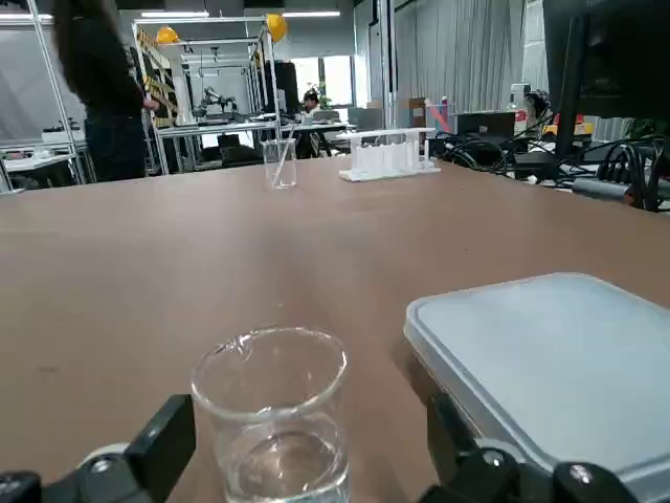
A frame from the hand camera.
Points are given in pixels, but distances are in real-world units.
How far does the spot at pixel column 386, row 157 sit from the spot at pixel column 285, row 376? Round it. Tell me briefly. Looks like 0.80 meters.
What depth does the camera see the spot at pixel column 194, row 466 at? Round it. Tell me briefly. Looks like 0.20 meters.
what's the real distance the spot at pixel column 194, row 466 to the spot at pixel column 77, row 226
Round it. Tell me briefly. Just about 0.62 meters.
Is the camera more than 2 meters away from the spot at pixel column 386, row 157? no
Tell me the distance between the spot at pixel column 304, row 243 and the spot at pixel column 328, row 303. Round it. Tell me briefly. Close to 0.17 meters.
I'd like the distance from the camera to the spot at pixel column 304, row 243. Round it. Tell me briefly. It's about 0.51 meters away.
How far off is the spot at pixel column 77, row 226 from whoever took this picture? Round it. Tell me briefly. It's about 0.68 meters away.
